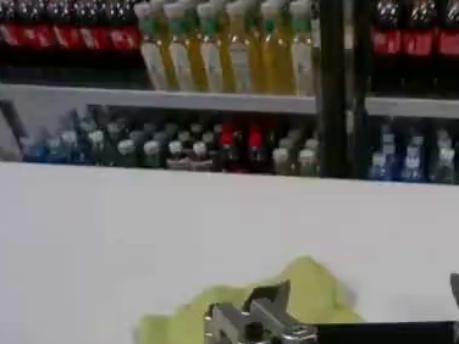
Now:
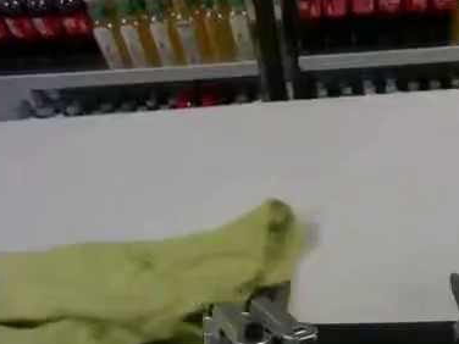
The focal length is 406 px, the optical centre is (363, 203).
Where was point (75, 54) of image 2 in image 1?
[121, 69]
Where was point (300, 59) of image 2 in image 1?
[368, 100]
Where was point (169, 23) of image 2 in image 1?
[222, 46]
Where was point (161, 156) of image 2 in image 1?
[140, 263]
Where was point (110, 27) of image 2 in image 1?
[159, 44]
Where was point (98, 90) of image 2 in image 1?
[142, 110]
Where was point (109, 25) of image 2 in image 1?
[158, 42]
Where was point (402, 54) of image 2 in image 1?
out of view
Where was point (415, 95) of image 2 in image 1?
out of view
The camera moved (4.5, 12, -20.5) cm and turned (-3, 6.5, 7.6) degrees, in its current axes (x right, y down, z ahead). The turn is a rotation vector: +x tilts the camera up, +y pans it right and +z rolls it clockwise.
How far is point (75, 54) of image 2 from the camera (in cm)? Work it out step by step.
Same point in image 1: (121, 69)
Lens distortion: too large to triangulate
Estimated depth ≈ 109.7 cm
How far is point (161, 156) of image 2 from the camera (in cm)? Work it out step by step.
Same point in image 1: (140, 263)
Lens distortion: small
With the camera's turn undone = (140, 263) rotated by (3, -6.5, -7.6) degrees = (88, 279)
Shift in y = 279 - 156 = 123 px
Pixels from centre = 279 - 203 = 76 px
Depth = (focal length * move down - pixels from centre * move ahead) / shift = (406 * 12 - 76 * (-20.5)) / 123 = (4872 - (-1558)) / 123 = 6430 / 123 = 52.3 cm
